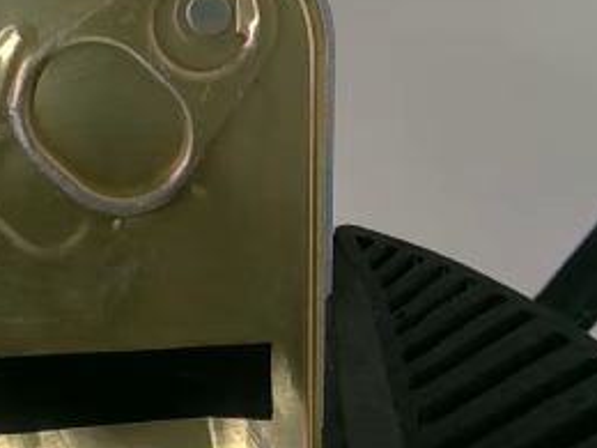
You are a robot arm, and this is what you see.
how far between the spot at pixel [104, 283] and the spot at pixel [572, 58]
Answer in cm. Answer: 20.4 centimetres
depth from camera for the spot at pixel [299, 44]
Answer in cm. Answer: 10.3 centimetres
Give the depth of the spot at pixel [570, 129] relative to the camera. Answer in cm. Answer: 27.2 centimetres
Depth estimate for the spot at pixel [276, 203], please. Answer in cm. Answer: 10.5 centimetres
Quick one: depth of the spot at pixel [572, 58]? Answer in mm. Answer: 271 millimetres
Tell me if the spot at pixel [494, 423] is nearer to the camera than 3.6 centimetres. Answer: No
